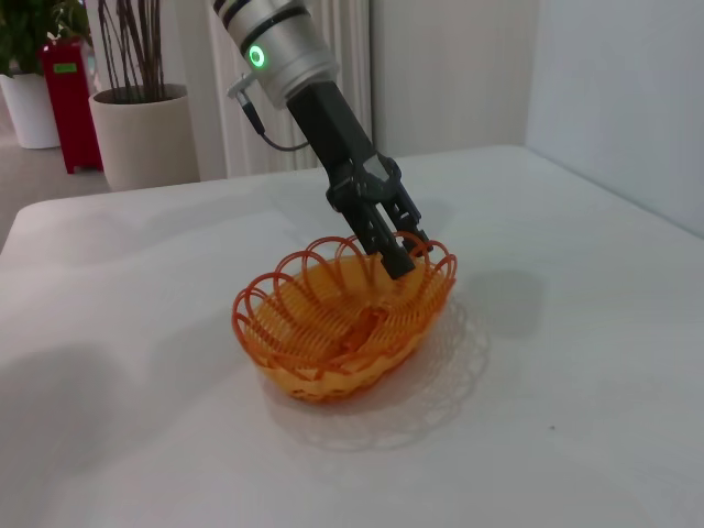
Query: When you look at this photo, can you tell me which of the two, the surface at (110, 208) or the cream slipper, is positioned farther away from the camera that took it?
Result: can't see any cream slipper
Query: Find the basket. Give the pixel, then the depth in centimetres.
Result: (330, 329), 43 centimetres
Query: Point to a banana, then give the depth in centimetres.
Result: not in frame
